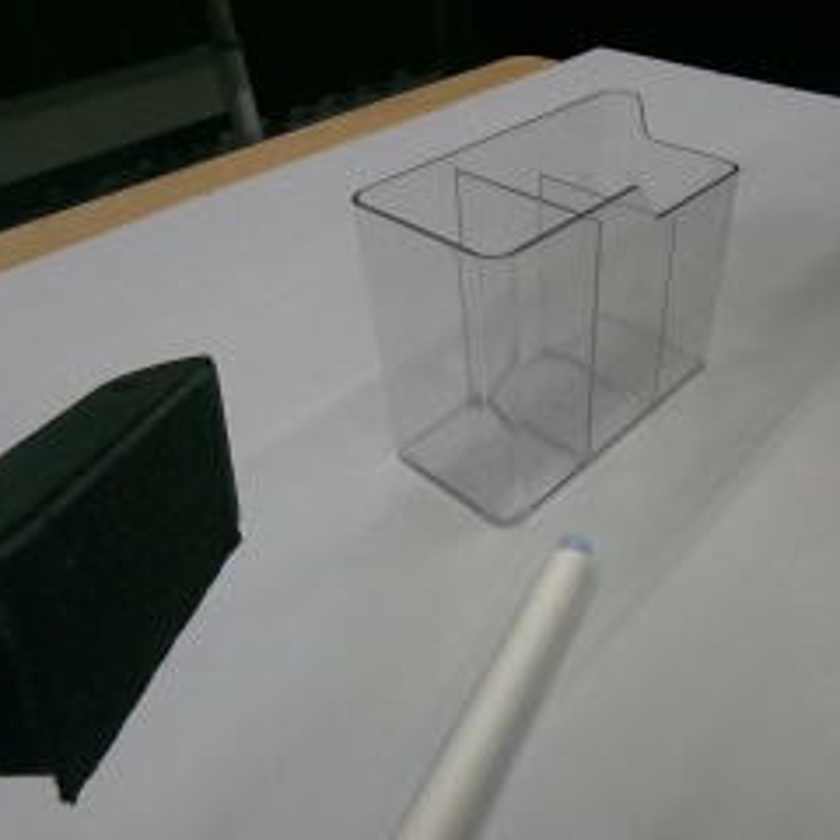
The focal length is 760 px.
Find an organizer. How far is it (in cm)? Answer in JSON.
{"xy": [547, 299], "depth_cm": 21.4}
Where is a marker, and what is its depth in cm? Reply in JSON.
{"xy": [495, 694], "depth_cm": 20.1}
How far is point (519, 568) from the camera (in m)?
0.25
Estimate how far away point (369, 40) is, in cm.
268.0
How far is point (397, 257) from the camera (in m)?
0.22
